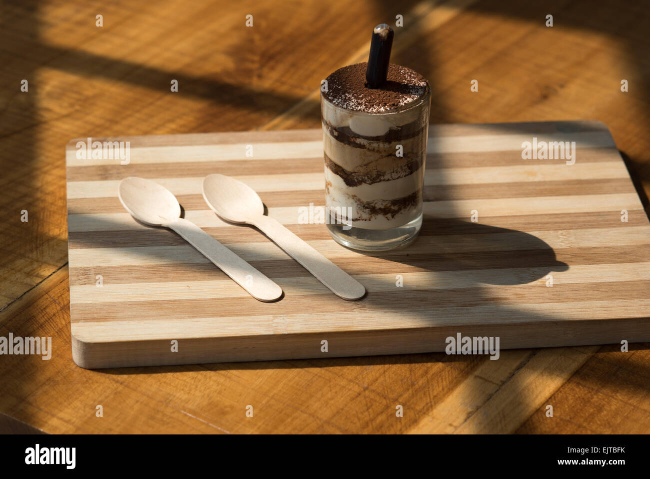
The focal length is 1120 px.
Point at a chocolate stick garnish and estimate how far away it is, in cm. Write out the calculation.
Pixel: (379, 56)
Edge pixels: (374, 88), (384, 23)
Size in pixels = √((384 - 374)² + (88 - 23)²) = 66 px
True size ≈ 3.3 cm
Distance from the camera = focal length · true size / size in pixels = 1120 · 3.3 / 66 = 56.0 cm
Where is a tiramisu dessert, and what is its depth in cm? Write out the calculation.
Pixel: (374, 153)
Edge pixels: (374, 251), (377, 26)
Size in pixels = √((377 - 374)² + (251 - 26)²) = 225 px
True size ≈ 11.9 cm
Distance from the camera = focal length · true size / size in pixels = 1120 · 11.9 / 225 = 59.2 cm
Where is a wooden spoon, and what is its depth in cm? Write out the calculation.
Pixel: (253, 214)
Edge pixels: (205, 179), (361, 297)
Size in pixels = √((361 - 205)² + (297 - 179)²) = 196 px
True size ≈ 11.2 cm
Distance from the camera = focal length · true size / size in pixels = 1120 · 11.2 / 196 = 64.0 cm
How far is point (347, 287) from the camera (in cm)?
59.7
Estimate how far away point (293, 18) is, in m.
0.890
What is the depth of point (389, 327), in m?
0.574
